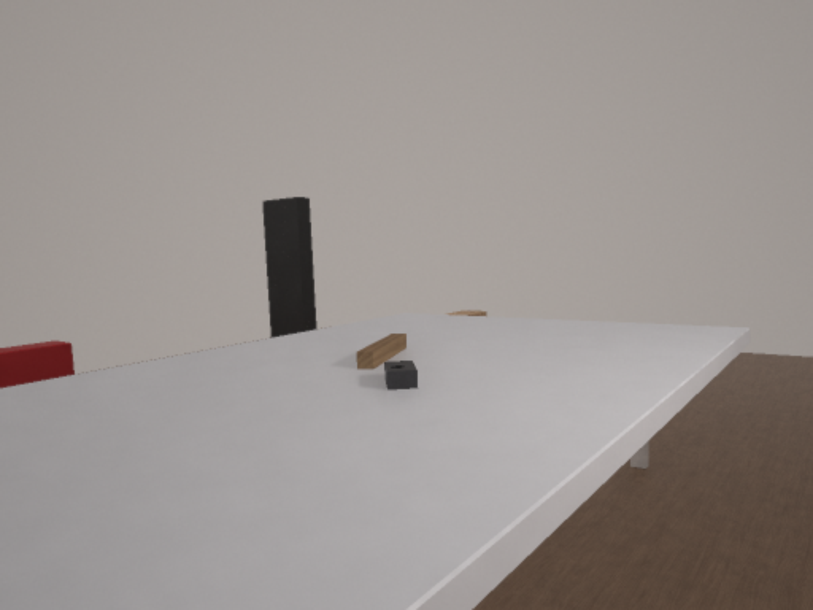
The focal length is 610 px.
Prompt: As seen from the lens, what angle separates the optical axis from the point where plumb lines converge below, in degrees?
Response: 84

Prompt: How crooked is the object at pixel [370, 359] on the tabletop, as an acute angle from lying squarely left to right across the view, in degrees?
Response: 75

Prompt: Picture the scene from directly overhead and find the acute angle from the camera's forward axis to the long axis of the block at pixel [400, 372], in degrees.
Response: 5

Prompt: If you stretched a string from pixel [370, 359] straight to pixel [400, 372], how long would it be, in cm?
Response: 13.4

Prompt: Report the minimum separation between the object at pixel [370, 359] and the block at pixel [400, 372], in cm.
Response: 6.7

